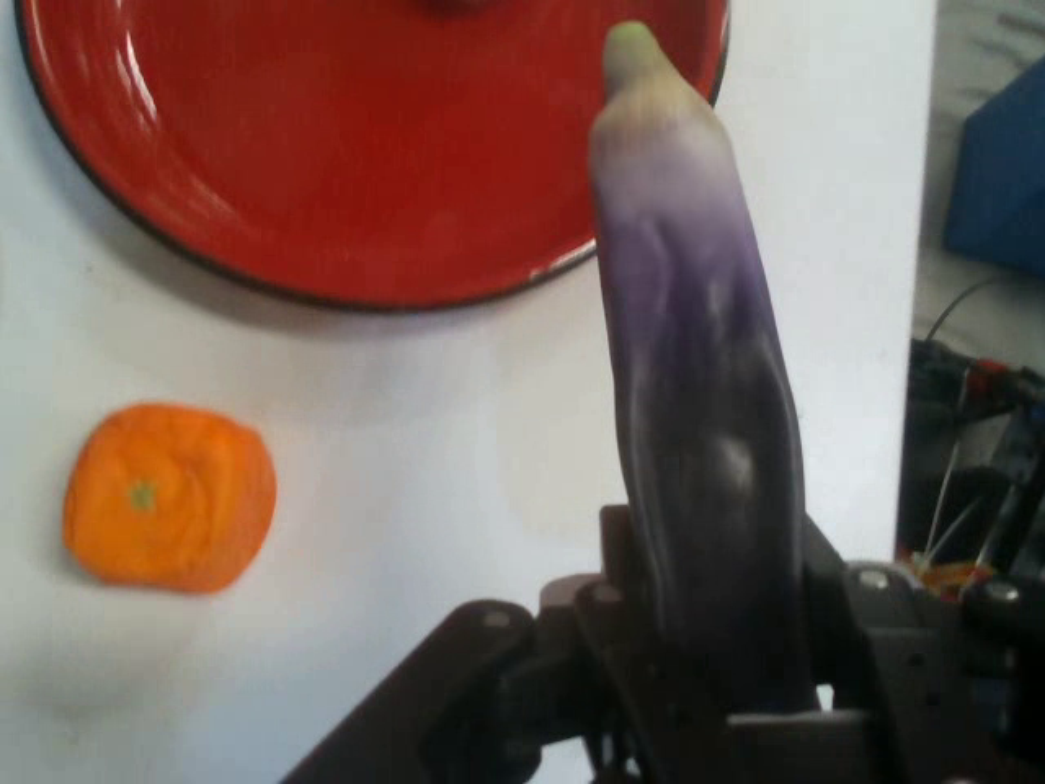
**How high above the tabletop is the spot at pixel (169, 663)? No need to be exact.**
around 0 millimeters

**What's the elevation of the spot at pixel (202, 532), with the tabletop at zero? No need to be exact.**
around 46 millimeters

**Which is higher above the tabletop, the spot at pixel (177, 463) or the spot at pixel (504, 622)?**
the spot at pixel (504, 622)

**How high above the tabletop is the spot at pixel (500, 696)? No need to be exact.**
around 215 millimeters

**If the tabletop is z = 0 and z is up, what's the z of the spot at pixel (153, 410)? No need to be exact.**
around 44 millimeters

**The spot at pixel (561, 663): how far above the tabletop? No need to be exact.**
around 210 millimeters

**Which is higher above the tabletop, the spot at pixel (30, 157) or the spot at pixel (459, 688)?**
the spot at pixel (459, 688)

